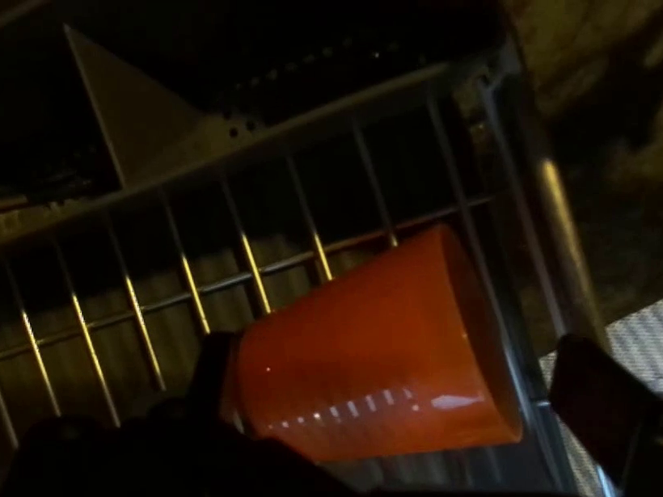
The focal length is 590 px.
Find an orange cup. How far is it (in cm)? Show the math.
Location: (370, 378)
Endpoints: (325, 284), (410, 453)
Apparent size = sqrt((410 - 325)**2 + (453 - 284)**2) = 189 px
True size ~ 6.3 cm
Depth = focal length * true size / apparent size = 590 * 6.3 / 189 = 19.7 cm
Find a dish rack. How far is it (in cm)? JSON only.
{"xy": [40, 326], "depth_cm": 29.3}
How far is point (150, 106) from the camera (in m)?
0.195
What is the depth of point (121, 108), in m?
0.174
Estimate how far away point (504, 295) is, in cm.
24.4
